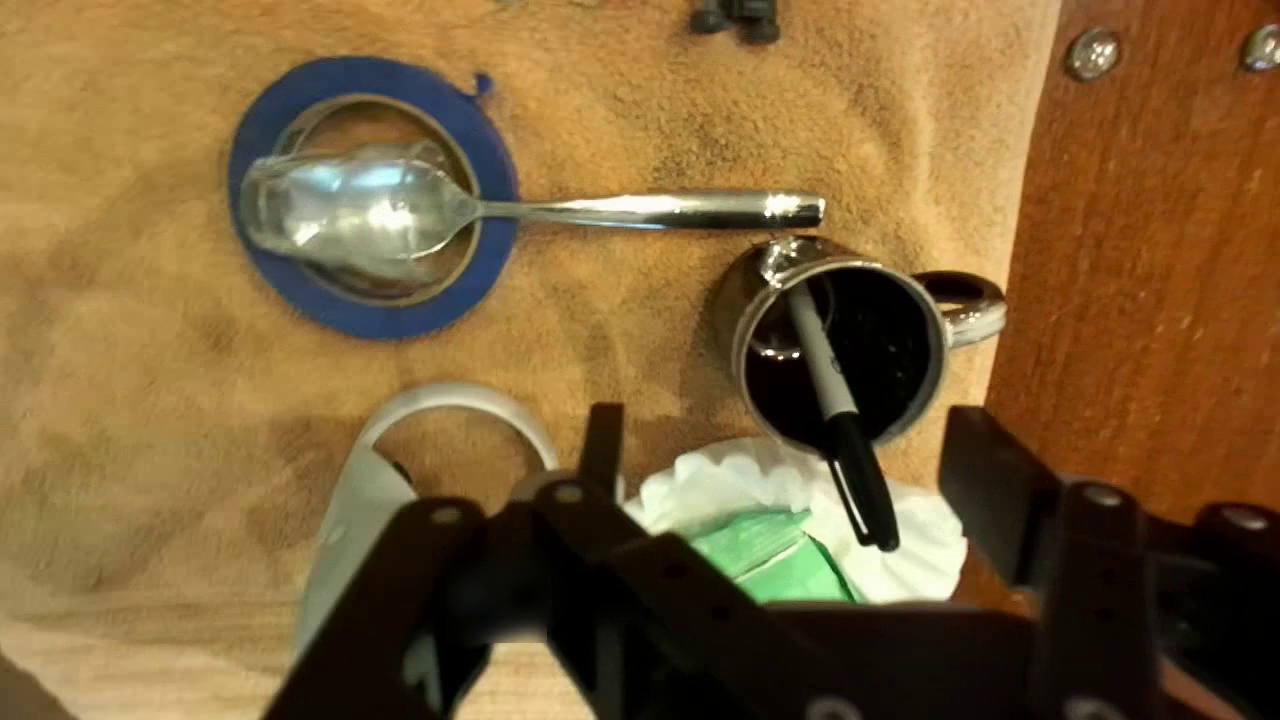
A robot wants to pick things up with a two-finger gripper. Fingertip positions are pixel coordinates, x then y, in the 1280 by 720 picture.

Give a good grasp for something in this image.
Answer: [[574, 245], [599, 155]]

